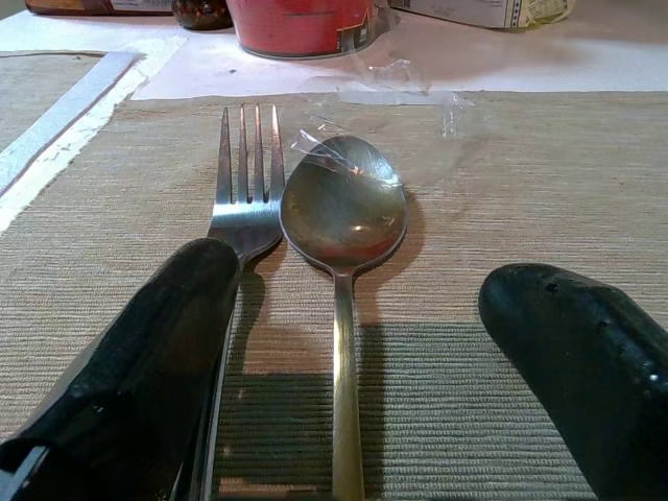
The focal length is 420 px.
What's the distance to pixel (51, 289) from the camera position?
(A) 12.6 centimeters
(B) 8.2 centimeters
(A)

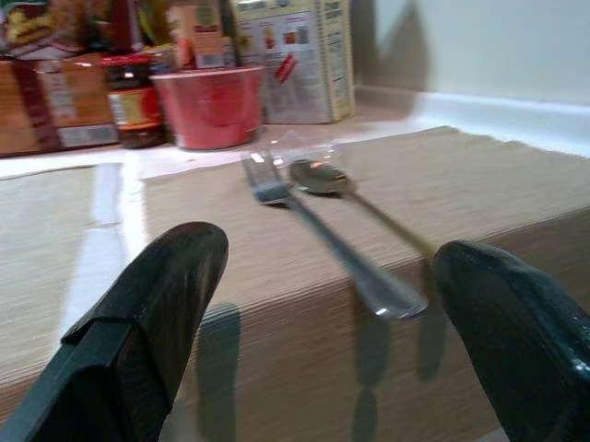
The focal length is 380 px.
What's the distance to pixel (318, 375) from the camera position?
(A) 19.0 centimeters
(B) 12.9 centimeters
(A)

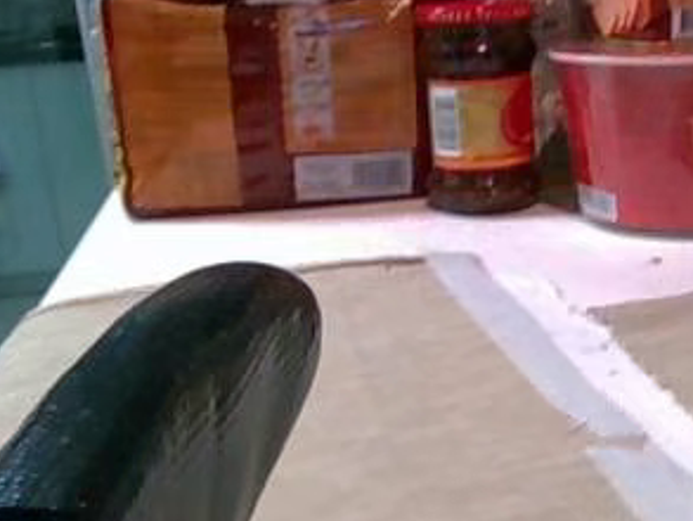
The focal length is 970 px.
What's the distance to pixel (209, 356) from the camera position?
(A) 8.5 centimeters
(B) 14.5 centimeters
(A)

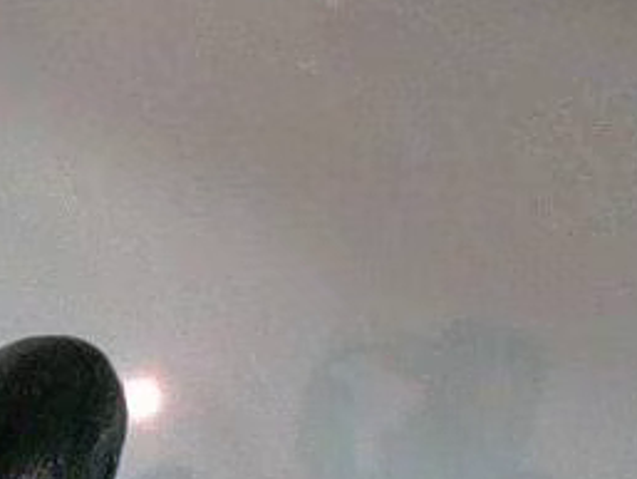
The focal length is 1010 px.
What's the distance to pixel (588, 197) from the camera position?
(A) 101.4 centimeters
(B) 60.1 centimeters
(B)

